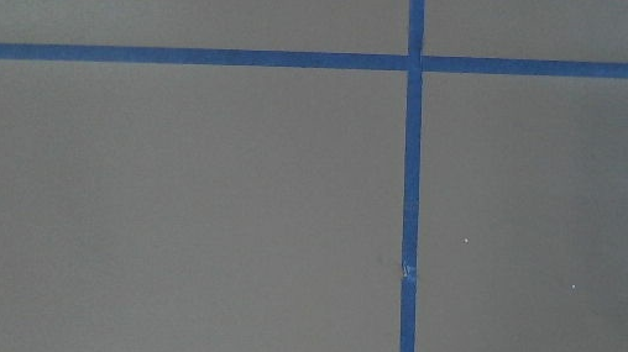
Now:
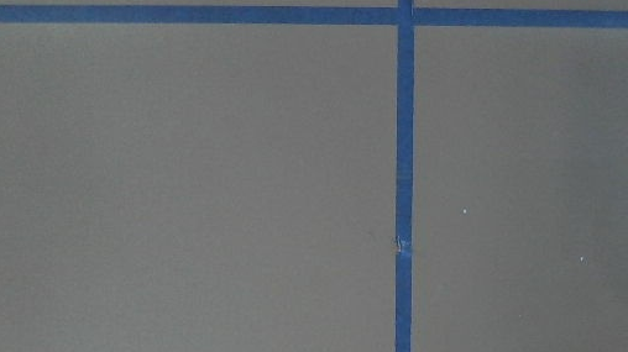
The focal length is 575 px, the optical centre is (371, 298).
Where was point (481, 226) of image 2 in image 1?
[481, 254]
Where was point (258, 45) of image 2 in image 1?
[280, 85]
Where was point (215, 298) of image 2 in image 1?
[232, 316]
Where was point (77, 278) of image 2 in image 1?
[103, 294]
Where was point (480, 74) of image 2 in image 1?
[481, 116]
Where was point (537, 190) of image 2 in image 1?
[532, 222]
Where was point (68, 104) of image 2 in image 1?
[103, 134]
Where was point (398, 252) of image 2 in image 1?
[404, 277]
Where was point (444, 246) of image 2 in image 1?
[446, 272]
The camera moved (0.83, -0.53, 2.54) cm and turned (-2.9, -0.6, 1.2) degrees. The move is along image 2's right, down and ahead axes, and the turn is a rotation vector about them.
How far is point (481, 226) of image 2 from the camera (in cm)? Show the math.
Match in image 1: (481, 254)
Lens distortion: small
With the camera's turn undone = (481, 254) rotated by (2.9, 0.6, -1.2) degrees = (487, 222)
Shift in x = 487 - 481 = 6 px, too small to triangulate
Estimated depth ~ 35.1 cm
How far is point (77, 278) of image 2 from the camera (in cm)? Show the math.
Match in image 1: (103, 294)
Lens distortion: small
With the camera's turn undone = (103, 294) rotated by (2.9, 0.6, -1.2) degrees = (110, 270)
Shift in x = 110 - 77 = 33 px
Pixels from centre = 110 - 371 = -261 px
Depth = (focal length * move right - pixels from centre * move ahead) / shift = (575 * 0.83 - (-261) * 2.54) / 33 = (477.25 - (-662.94)) / 33 = 1140.19 / 33 = 34.6 cm
